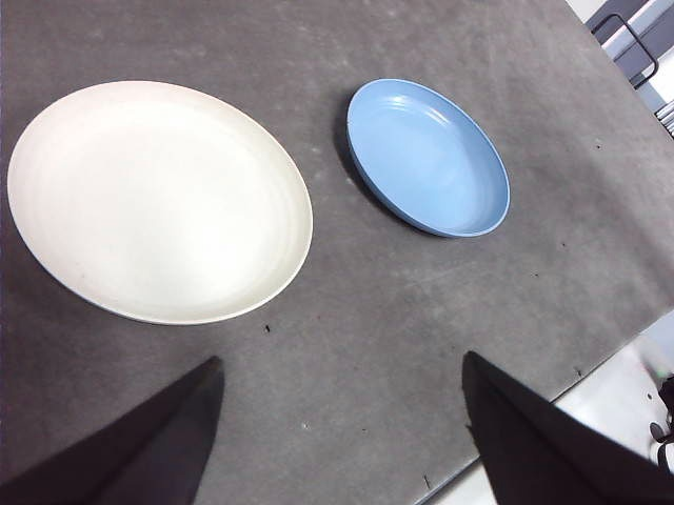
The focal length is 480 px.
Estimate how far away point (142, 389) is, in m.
0.291
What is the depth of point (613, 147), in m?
0.765
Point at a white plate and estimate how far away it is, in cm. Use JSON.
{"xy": [159, 201], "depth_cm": 35.2}
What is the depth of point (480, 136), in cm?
56.1
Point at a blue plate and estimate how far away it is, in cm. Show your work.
Location: (429, 157)
Edges: (357, 91), (494, 228)
Apparent size = √((494 - 357)² + (228 - 91)²) = 194 px
True size ≈ 19.9 cm
Distance = focal length × true size / apparent size = 480 × 19.9 / 194 = 49.2 cm
